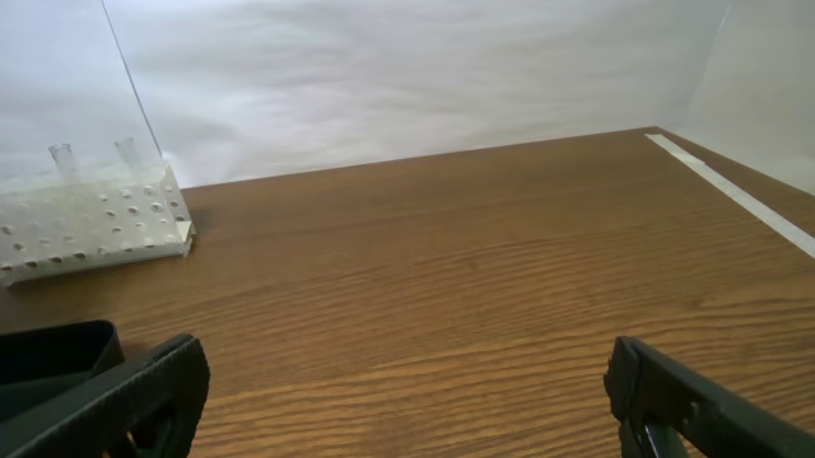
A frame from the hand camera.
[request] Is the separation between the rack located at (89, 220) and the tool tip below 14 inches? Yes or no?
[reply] No
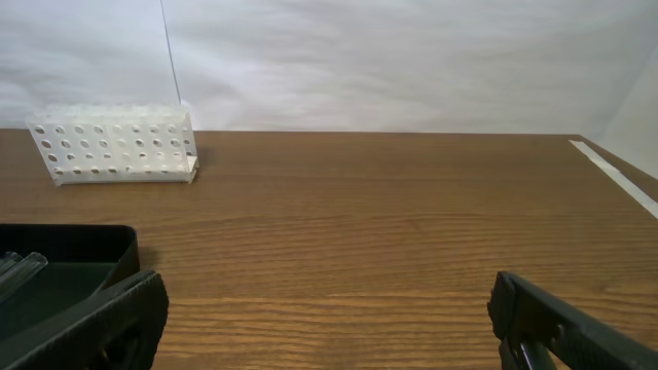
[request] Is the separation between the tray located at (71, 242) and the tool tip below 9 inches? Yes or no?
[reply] No
